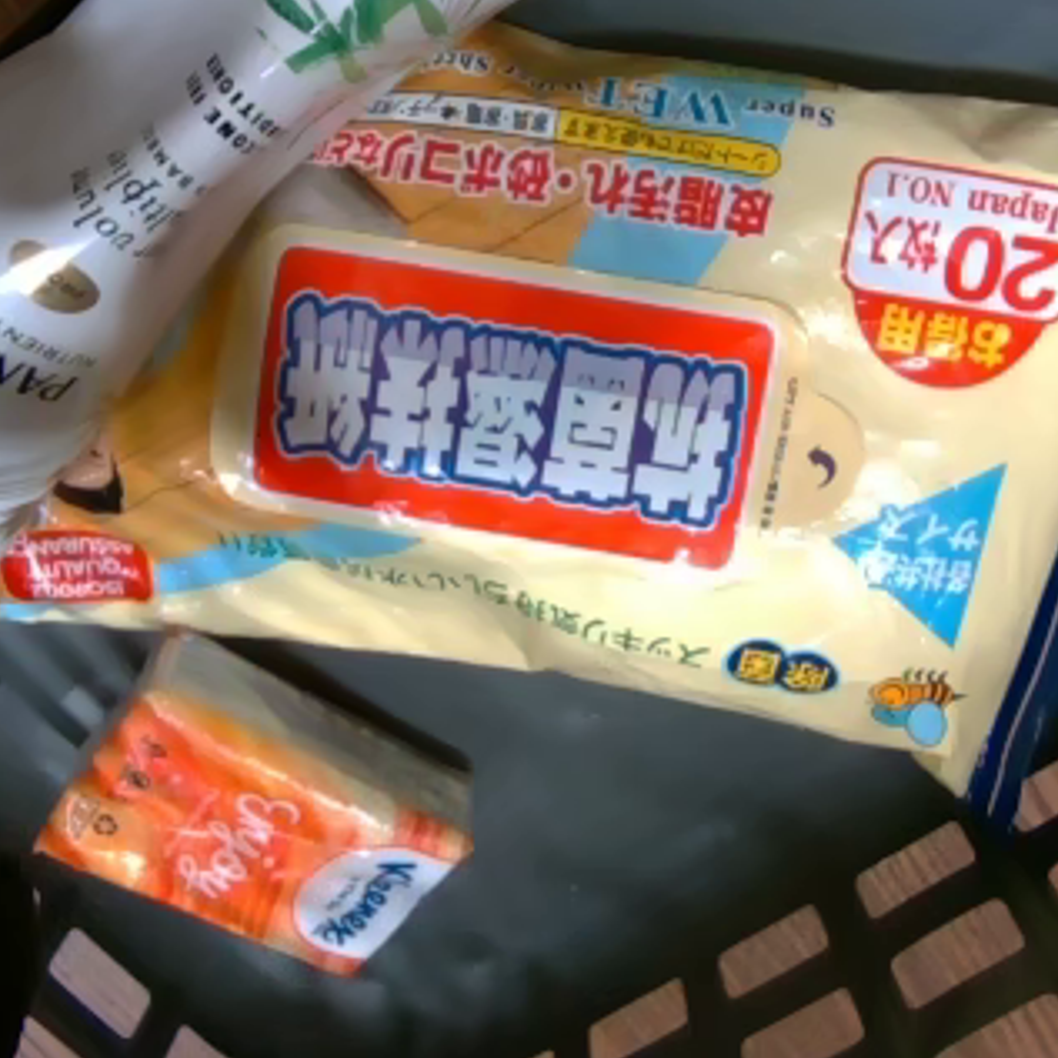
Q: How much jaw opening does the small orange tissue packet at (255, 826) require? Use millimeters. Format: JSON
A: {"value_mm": 52}
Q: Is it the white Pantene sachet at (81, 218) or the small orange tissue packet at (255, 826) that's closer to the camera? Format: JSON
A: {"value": "white Pantene sachet"}
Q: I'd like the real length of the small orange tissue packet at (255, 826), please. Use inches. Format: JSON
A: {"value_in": 2.8}
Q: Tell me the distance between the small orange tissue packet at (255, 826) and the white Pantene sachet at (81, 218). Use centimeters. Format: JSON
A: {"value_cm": 12.6}
